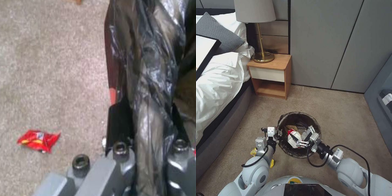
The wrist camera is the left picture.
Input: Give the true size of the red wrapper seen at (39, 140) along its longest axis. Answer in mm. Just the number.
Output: 76
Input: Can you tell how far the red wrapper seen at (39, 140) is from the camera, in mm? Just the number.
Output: 430
